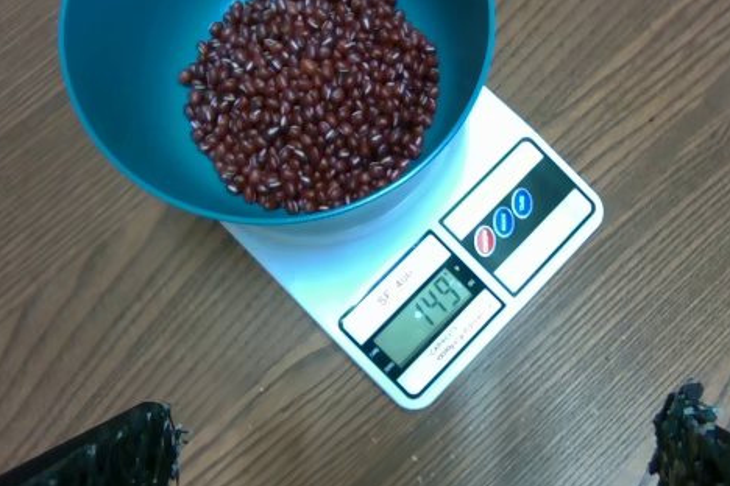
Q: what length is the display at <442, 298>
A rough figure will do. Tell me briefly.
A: 5cm end to end.
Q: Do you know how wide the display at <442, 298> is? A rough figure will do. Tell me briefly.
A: Approximately 2cm.
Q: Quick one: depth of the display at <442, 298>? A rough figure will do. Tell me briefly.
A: 26cm or so.
